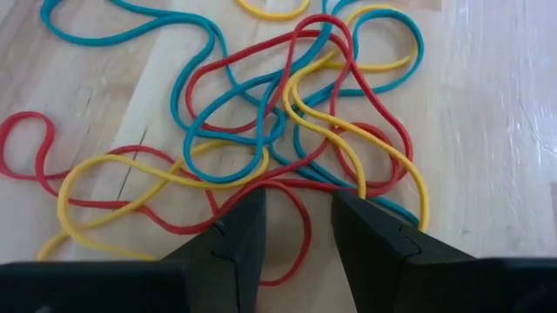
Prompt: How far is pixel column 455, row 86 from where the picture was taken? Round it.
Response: 5 inches

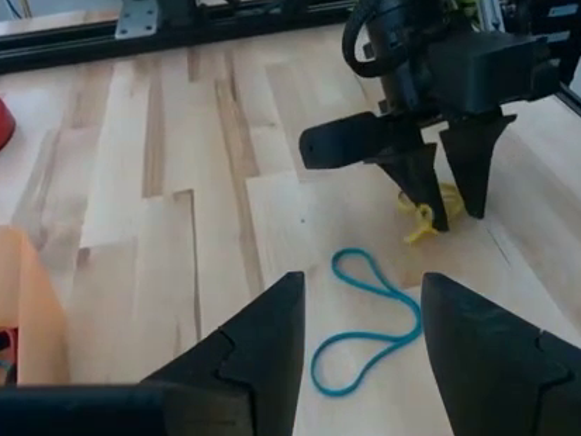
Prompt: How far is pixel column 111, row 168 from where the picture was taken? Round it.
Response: 16 inches

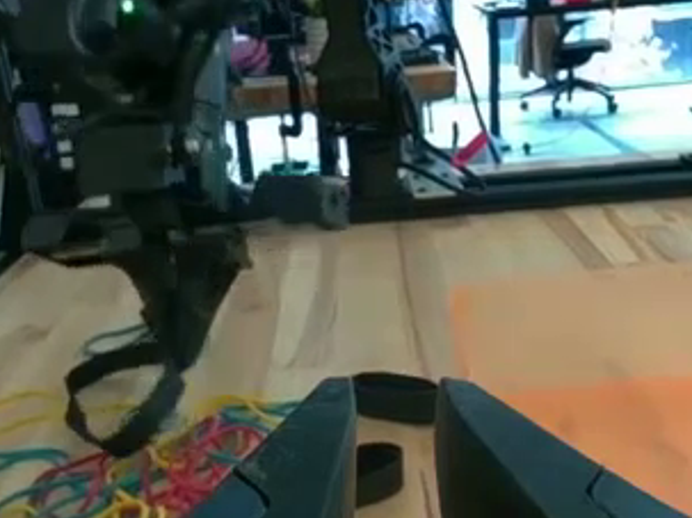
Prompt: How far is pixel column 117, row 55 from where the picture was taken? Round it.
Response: 15 inches

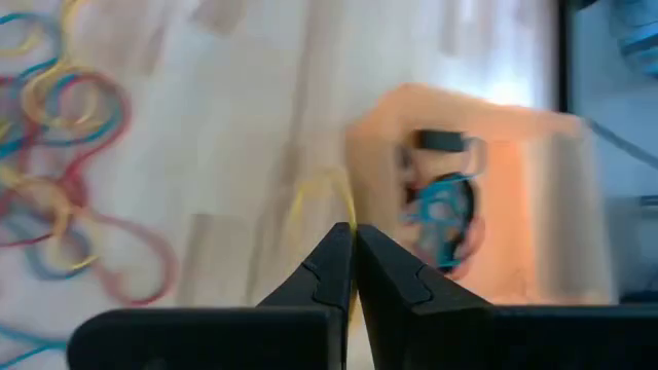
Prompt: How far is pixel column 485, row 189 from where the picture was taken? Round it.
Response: 14 inches

